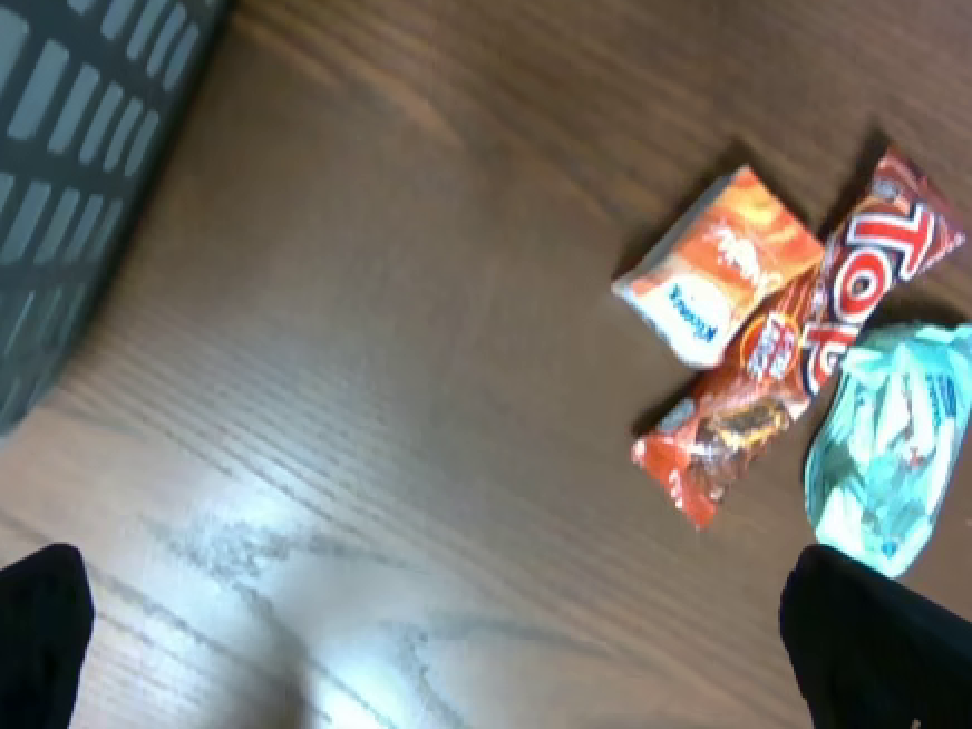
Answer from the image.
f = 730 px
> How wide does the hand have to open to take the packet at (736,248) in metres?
0.048
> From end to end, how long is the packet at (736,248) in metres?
0.074
